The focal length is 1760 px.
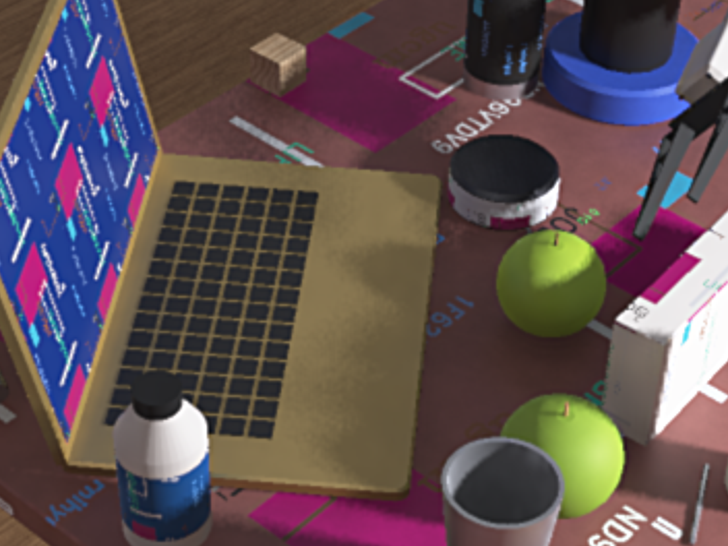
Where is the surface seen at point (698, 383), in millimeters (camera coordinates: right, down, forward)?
(230, 76, 1204)

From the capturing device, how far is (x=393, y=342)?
1.226 m

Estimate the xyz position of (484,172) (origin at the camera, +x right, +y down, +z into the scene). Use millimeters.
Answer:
(92, -76, 1338)

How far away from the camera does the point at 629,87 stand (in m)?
1.428

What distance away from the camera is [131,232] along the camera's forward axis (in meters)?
1.294

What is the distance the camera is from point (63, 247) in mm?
1152

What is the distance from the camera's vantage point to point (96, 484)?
1.135 metres

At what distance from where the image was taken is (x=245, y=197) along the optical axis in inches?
52.96

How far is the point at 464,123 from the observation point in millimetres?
1445

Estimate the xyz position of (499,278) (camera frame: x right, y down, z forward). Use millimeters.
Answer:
(95, 4, 1232)

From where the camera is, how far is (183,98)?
2.800 m

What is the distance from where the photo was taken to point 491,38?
1.434 meters
